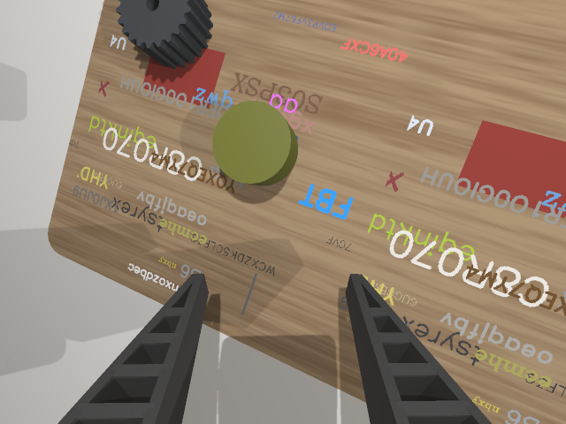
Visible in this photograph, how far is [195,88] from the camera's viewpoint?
15.7cm

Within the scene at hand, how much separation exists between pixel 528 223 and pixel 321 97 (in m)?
0.115

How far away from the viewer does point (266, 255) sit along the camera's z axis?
0.500 feet

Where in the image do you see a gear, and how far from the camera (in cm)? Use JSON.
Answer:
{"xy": [167, 28], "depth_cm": 13.5}

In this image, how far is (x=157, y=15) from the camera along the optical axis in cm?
13.6

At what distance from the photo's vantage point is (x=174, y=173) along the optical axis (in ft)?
0.533

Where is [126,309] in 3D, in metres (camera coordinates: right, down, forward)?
(-0.101, 0.063, 0.174)

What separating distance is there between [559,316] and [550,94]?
101 millimetres

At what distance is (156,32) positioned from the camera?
13.7 cm

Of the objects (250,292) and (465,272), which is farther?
(250,292)

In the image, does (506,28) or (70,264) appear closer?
(506,28)

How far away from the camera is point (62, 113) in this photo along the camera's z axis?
0.179 meters

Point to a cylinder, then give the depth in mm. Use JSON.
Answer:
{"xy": [255, 144], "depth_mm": 129}

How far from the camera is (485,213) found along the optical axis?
0.128 meters

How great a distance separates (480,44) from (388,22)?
43 millimetres

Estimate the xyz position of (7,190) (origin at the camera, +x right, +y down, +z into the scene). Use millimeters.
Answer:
(-195, -15, 192)

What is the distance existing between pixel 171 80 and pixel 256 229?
102 millimetres

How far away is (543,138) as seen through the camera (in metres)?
0.122
